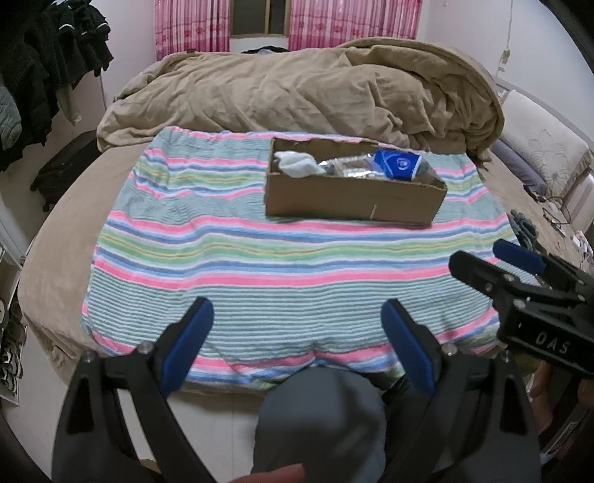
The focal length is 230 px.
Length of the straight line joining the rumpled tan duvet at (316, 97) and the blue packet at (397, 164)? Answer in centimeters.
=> Somewhere around 29.2 centimeters.
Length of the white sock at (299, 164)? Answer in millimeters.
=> Around 45 millimeters, longest side.
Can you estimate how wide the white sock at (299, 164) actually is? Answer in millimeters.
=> Around 29 millimeters across.
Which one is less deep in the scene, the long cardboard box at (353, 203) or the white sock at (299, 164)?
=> The white sock is in front.
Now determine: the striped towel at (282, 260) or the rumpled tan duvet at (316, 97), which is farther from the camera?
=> The rumpled tan duvet is farther.
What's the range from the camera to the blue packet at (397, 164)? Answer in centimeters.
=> 28.4 centimeters.
